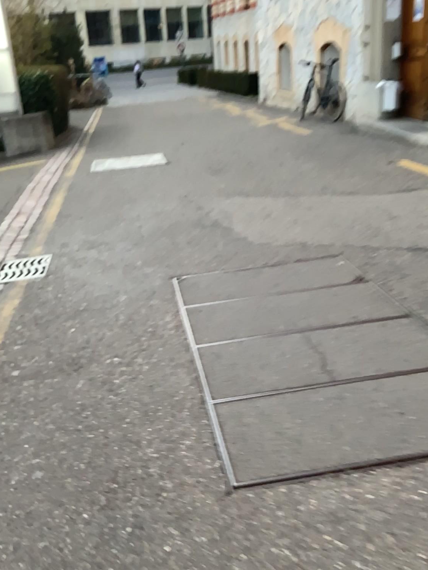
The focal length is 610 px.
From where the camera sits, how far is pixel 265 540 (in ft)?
5.88

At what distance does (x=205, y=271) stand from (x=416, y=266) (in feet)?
4.50

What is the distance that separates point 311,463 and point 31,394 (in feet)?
4.42

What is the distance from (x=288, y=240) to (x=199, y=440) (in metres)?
2.38

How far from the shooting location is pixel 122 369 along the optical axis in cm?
295

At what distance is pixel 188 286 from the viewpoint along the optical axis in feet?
13.0

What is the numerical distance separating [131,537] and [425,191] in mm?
4042

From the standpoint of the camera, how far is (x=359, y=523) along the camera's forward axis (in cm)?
182

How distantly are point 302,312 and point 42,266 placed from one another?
2169 millimetres

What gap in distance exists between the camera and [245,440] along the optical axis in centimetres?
229

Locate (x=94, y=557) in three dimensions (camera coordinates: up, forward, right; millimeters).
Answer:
(-812, 1792, -357)

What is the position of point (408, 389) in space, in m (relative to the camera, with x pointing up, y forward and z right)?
(-0.43, 2.54, 0.81)

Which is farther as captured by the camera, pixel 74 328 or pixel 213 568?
pixel 74 328

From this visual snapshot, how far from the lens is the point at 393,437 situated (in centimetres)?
224

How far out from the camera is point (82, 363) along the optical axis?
120 inches

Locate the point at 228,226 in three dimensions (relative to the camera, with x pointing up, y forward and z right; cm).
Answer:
(46, 483, 11)

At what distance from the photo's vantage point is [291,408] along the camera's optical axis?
2473mm

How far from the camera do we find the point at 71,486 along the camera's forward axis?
6.93 feet

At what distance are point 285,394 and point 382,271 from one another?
1551mm
